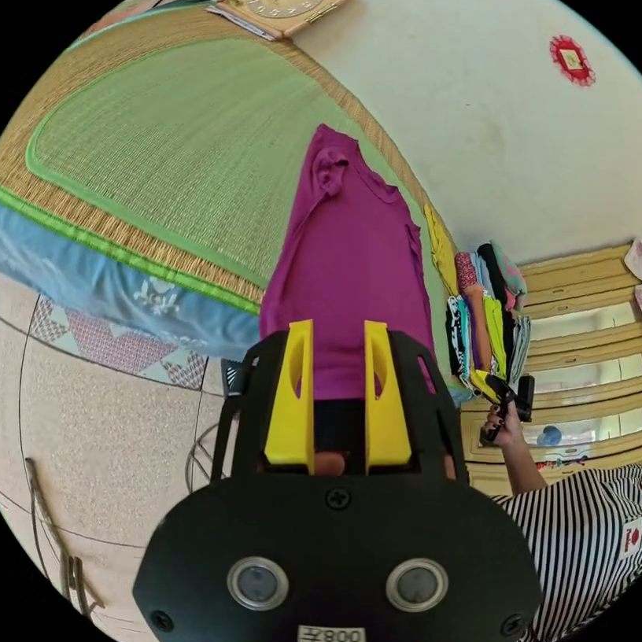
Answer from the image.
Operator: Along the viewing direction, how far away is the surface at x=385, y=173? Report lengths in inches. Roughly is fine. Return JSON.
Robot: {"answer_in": 26}
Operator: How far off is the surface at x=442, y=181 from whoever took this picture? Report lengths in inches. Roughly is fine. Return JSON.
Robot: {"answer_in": 37}
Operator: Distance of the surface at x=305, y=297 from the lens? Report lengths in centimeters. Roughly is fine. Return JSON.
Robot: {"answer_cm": 29}
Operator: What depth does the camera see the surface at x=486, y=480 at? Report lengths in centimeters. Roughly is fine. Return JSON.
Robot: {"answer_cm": 101}
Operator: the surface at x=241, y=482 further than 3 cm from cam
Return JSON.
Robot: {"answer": true}
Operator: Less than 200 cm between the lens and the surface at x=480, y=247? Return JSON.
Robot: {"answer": true}
